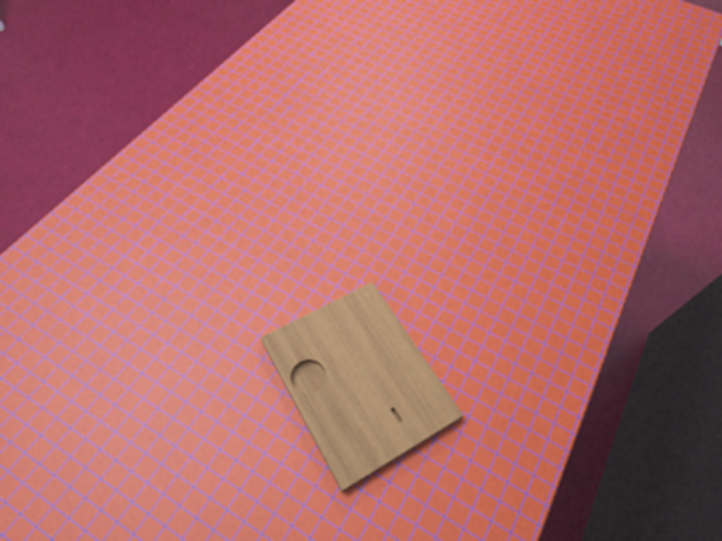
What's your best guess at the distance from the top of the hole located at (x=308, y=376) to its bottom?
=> Roughly 0.7 centimeters
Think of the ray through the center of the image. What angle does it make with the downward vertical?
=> Roughly 31°
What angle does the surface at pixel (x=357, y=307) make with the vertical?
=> Roughly 90°
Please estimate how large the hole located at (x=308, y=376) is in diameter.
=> Roughly 3.3 centimeters
